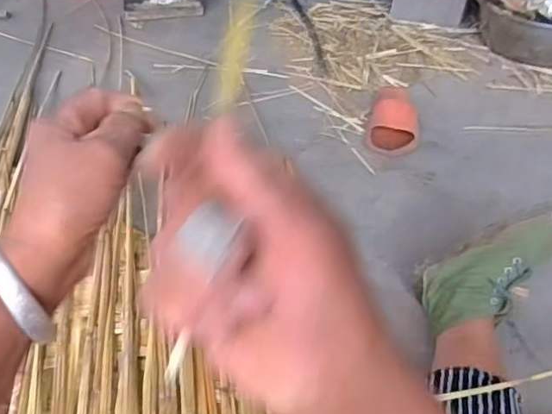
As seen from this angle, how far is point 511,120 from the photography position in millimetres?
1333

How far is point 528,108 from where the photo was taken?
137.5 cm

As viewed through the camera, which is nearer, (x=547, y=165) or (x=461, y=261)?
(x=461, y=261)

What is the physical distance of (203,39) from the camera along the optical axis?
1783 millimetres

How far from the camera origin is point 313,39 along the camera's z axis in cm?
160.3

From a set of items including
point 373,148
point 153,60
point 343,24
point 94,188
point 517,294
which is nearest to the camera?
point 94,188

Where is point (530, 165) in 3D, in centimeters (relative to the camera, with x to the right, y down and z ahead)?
(51.2, -8.7, 121.2)

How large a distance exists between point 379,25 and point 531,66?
416mm

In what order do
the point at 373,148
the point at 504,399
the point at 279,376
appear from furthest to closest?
the point at 373,148 → the point at 504,399 → the point at 279,376

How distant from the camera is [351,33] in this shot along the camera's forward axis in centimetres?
161.6

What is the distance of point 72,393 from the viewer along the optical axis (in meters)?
0.663

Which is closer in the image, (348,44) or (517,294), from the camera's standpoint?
(517,294)

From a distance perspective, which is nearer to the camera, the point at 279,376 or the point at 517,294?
the point at 279,376

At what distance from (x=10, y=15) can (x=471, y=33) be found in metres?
1.519

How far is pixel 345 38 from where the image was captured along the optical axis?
159.1cm

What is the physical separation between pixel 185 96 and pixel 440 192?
0.649 meters

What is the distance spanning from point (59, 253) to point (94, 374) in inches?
19.87

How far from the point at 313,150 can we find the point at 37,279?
1.012 meters

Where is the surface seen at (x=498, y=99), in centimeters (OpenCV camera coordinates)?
(52.3, -26.2, 140.4)

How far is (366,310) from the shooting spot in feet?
0.670

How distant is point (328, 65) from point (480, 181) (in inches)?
21.36

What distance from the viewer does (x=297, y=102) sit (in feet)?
4.397

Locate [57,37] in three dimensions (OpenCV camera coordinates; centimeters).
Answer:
(-71.5, -55.7, 158.9)
